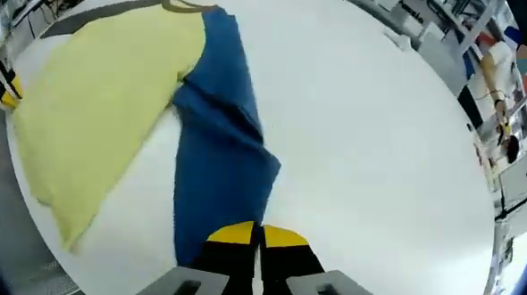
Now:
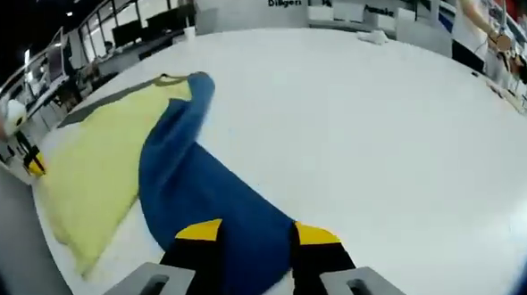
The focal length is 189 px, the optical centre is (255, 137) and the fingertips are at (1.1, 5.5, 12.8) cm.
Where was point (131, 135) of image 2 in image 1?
[130, 67]
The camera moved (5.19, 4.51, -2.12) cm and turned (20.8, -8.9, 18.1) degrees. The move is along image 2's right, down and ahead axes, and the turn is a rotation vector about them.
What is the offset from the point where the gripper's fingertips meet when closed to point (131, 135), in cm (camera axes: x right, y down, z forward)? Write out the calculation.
In image 1: (130, 67)
Lens distortion: too large to triangulate
Depth ≈ 25.7 cm
Right of the camera ≈ -19.8 cm
Down from the camera ≈ -0.4 cm
Offset = (right, down, depth) - fingertips = (-19.8, -0.4, 25.7) - (1.1, 5.5, 12.8) = (-20.9, -5.9, 12.9) cm
Would closing now pinch that exact spot? no
